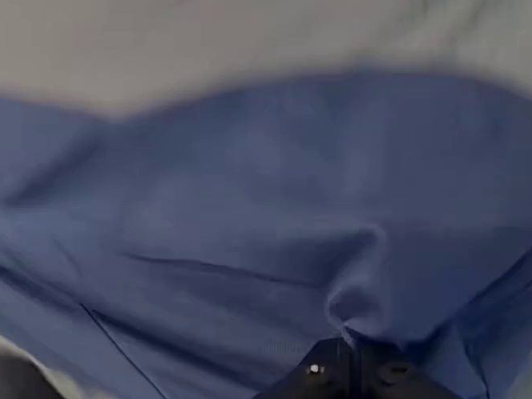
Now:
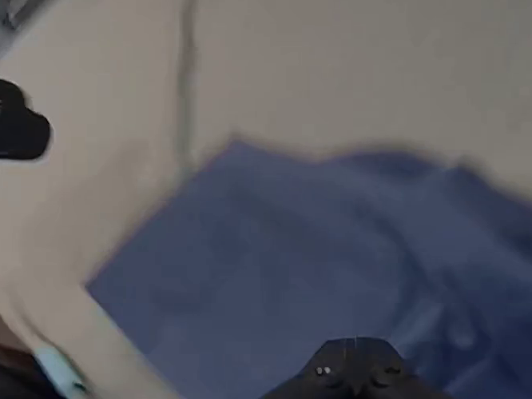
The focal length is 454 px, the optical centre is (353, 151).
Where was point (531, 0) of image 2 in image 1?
out of view
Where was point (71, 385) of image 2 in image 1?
out of view
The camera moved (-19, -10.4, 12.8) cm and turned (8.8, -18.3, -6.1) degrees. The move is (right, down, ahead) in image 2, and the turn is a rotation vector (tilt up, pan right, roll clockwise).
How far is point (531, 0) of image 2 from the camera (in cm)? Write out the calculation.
Same point in image 1: out of view, so can't triangulate
Estimated depth ~ 31.9 cm
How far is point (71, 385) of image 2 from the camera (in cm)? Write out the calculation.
Same point in image 1: out of view, so can't triangulate
Estimated depth ~ 23.7 cm
